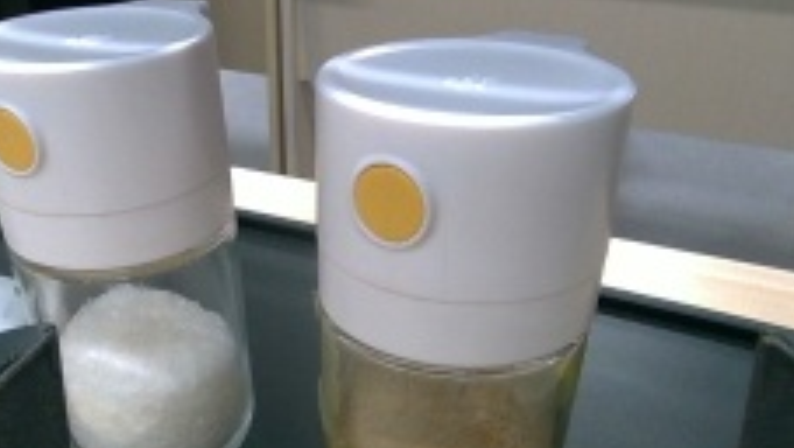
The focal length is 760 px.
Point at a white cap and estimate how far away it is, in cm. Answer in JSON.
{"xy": [470, 124], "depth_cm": 12.3}
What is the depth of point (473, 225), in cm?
13.0
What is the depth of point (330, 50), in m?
1.662
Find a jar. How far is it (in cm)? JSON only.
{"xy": [89, 78], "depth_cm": 15.7}
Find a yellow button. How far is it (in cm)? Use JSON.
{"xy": [390, 204], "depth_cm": 13.2}
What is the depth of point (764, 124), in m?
1.381
